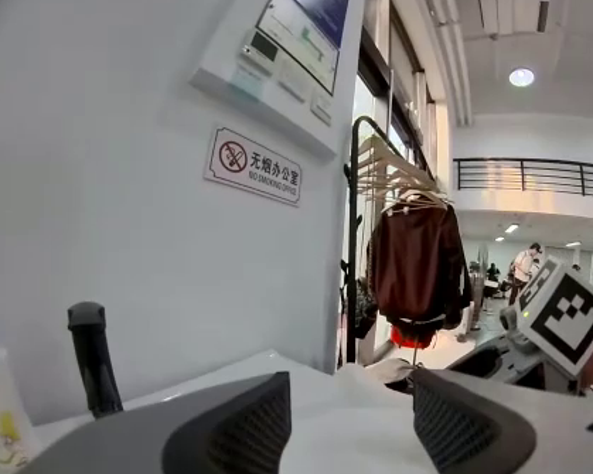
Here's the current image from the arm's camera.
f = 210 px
> Can you measure the spot at pixel (304, 368) to the spot at pixel (334, 125) (mm)? Return JSON.
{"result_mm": 657}
> is the camera less than 180 mm away from the spot at pixel (286, 422)
Return JSON.
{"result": true}
> What is the depth value of the spot at pixel (304, 368) (mm)? Return JSON.
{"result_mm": 402}
> The spot at pixel (440, 142) from the spot at pixel (286, 422), distance (mm)? Return JSON.
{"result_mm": 4833}
> Is the spot at pixel (334, 125) further back in the scene than the spot at pixel (275, 187)? Return JSON.
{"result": true}
> Where along the depth axis is the spot at pixel (471, 244), counting from the camera (mm)? Return JSON.
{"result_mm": 4036}
> What's the straight distance from the spot at pixel (471, 244) over to the spot at pixel (275, 187) (mm)? Return JSON.
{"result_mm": 5484}
> The spot at pixel (440, 142) is further than the spot at pixel (425, 293) by how much (mm)? Return JSON.
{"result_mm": 2520}
